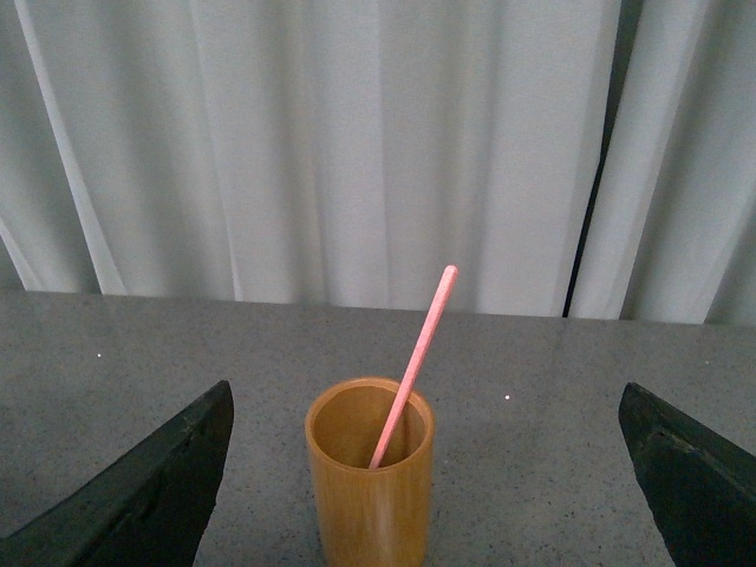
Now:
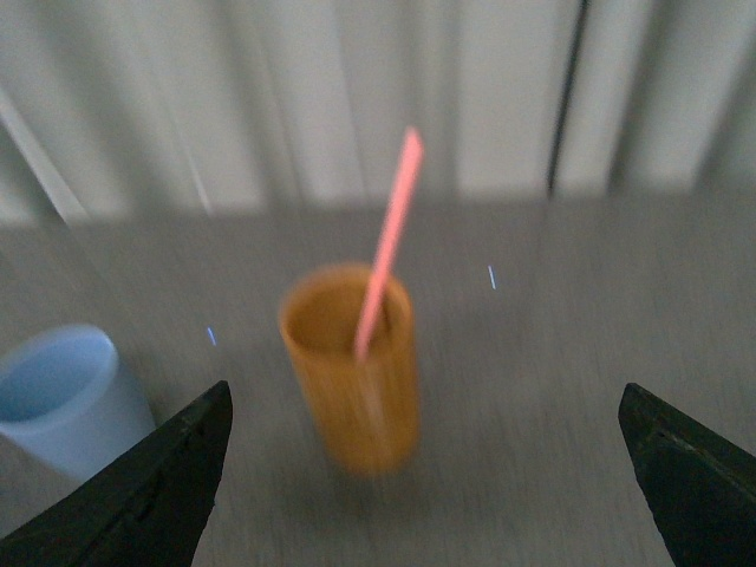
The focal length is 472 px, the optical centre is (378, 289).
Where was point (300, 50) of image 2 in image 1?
[345, 166]
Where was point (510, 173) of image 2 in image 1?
[529, 291]
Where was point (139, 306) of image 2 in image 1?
[159, 383]
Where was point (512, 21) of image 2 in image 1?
[537, 160]
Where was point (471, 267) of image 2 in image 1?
[487, 379]
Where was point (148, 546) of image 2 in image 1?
on the gripper
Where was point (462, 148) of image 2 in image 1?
[485, 264]
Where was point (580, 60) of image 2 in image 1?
[598, 197]
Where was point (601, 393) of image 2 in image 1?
[615, 528]
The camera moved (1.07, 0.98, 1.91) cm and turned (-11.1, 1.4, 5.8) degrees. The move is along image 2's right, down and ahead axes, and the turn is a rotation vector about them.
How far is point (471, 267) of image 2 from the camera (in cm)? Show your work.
Match in image 1: (487, 379)
Lens distortion: small
Without the rotation = (487, 379) rotated by (11.1, -1.4, -5.8) degrees = (477, 276)
Shift in y = 276 - 267 = 9 px, too small to triangulate
Estimated depth ≈ 55.1 cm
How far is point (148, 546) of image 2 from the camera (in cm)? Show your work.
Match in image 1: it moves with the camera, so can't triangulate
Estimated depth ≈ 7.0 cm
